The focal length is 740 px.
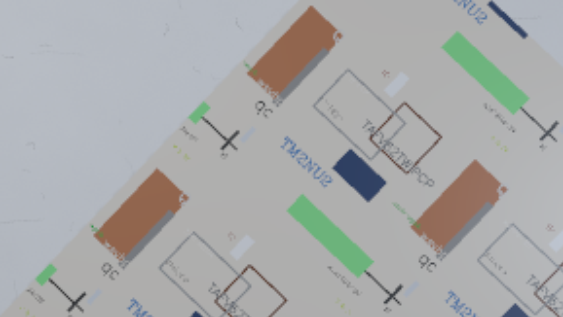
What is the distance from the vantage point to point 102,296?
0.715 feet

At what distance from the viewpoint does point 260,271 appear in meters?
0.221

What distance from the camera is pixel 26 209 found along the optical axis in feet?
0.716

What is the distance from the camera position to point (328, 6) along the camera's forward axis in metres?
0.226

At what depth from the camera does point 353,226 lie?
224mm

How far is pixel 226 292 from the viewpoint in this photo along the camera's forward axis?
0.723ft

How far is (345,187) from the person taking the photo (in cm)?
22.4

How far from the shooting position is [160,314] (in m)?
0.219
